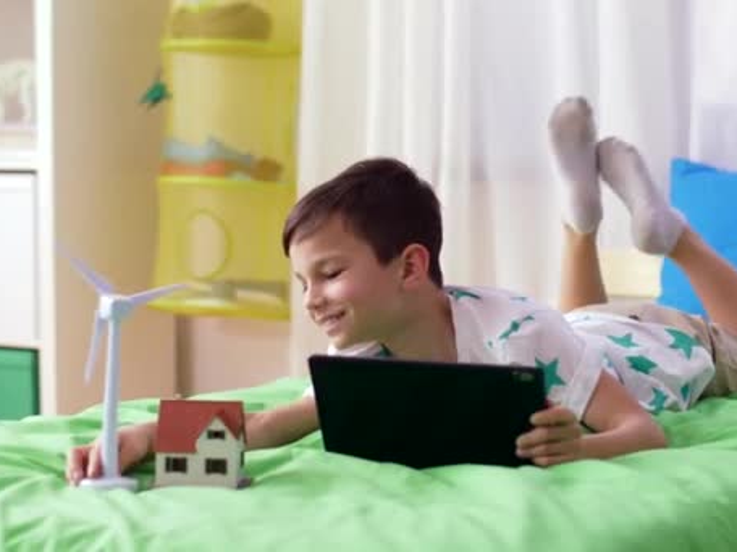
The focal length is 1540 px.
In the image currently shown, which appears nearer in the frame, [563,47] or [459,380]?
[459,380]

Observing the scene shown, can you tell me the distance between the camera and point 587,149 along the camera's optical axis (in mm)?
2410

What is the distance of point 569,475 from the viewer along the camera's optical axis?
4.96 ft

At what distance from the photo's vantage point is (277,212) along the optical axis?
128 inches

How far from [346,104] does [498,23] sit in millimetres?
391

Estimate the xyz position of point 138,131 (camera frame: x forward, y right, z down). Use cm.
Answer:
(350, -53, -33)

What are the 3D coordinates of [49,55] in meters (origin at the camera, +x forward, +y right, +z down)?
(3.20, -0.67, -0.46)

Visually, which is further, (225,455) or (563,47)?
(563,47)

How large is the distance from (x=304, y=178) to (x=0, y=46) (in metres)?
0.89

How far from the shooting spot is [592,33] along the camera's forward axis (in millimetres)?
2926

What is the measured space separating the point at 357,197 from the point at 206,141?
1.56 metres

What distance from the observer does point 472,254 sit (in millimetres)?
3084

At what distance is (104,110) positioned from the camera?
3.37 m

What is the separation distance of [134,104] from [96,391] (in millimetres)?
657

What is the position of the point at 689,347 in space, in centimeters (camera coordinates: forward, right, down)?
(214, 45, 10)

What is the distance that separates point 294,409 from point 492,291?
284mm

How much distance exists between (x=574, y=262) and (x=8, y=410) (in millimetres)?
1367

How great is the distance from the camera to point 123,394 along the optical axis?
3.50 metres

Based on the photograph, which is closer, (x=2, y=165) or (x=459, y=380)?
(x=459, y=380)

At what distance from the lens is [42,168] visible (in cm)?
321

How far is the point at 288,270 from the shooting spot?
10.8 ft
